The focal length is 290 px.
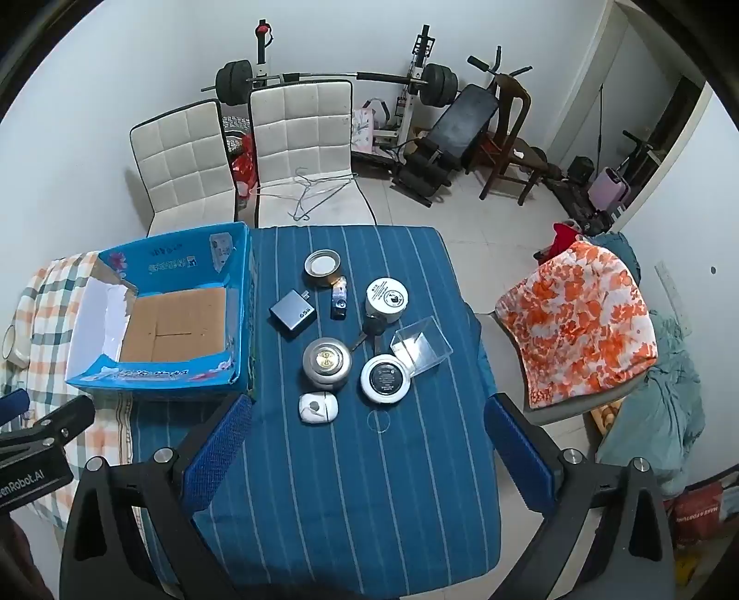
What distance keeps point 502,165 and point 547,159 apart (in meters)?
1.201

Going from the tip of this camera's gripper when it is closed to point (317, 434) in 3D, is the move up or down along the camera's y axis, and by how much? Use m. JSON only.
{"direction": "down", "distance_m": 0.134}

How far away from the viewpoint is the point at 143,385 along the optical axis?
0.902 ft

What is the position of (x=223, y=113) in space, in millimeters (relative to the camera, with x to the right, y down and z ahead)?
(-943, -1313, 1346)

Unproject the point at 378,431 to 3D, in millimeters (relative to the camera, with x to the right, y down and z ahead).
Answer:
(16, 170, 383)

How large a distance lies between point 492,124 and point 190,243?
2225mm

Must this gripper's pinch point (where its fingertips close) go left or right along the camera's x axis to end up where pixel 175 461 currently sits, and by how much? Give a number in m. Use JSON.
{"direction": "left", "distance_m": 0.058}

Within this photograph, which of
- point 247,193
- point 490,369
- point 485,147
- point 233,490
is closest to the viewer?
point 233,490

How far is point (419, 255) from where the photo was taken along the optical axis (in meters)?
0.537

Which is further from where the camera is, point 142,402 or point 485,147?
point 485,147

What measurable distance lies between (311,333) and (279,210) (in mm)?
691

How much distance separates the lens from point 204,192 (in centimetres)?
95.8

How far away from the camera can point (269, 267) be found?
1.604 feet

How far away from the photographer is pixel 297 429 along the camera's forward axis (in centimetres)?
37.1

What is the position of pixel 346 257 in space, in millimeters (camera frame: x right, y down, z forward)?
(-38, -103, 515)

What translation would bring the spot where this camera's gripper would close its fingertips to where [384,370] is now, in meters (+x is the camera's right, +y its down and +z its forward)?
(0.024, 0.045, 0.273)

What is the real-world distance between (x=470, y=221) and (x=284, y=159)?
1.196 m

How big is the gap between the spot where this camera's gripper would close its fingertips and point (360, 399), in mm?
288

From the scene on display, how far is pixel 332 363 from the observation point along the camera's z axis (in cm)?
37.5

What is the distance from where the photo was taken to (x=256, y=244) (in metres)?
0.508

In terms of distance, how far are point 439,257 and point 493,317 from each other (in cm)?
40.5

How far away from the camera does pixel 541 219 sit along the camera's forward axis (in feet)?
5.953

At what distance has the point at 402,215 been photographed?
1.603 metres

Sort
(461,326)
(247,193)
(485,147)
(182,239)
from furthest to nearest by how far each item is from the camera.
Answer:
(485,147) → (247,193) → (461,326) → (182,239)

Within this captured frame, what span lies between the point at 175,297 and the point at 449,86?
178.2 cm

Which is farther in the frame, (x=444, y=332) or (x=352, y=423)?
(x=444, y=332)

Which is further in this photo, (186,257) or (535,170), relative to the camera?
(535,170)
